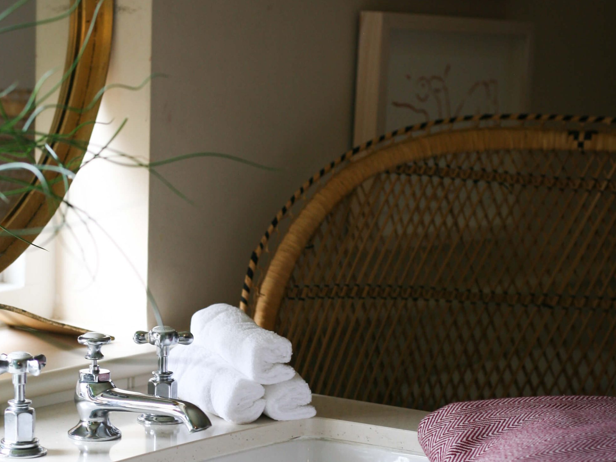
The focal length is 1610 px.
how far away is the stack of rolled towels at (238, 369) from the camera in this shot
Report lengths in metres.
1.73 m
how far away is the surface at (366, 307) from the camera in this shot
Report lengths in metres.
2.05 m
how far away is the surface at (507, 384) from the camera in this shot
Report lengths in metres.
2.19 m
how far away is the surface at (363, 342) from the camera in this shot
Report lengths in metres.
2.07 m
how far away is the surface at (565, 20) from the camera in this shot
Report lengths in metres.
2.58 m
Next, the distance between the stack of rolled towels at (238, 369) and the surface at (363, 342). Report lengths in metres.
0.38 m
